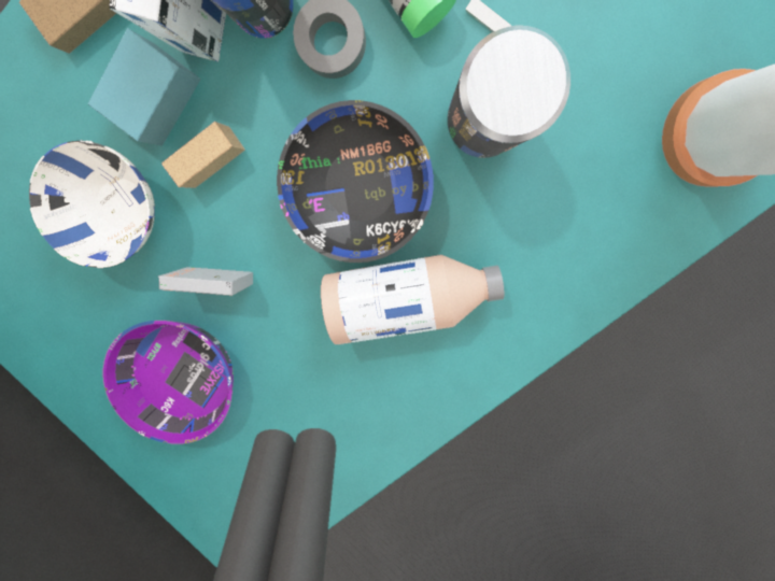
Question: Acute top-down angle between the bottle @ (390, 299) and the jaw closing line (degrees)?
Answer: 9°

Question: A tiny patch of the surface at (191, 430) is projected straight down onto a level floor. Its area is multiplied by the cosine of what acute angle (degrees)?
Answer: 70°

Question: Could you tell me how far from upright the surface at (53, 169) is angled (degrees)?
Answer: 24°

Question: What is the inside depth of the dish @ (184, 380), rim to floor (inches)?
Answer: 1.1 in

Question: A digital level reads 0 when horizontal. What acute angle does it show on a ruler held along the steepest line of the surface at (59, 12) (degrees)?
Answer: 0°

